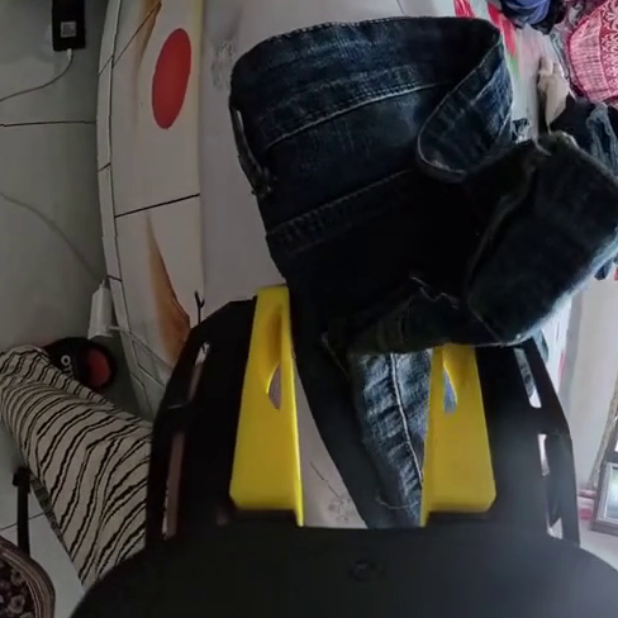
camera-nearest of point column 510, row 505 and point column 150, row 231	point column 510, row 505
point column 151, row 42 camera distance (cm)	31
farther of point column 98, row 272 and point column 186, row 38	point column 98, row 272
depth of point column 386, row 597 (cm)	4
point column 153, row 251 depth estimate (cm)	37
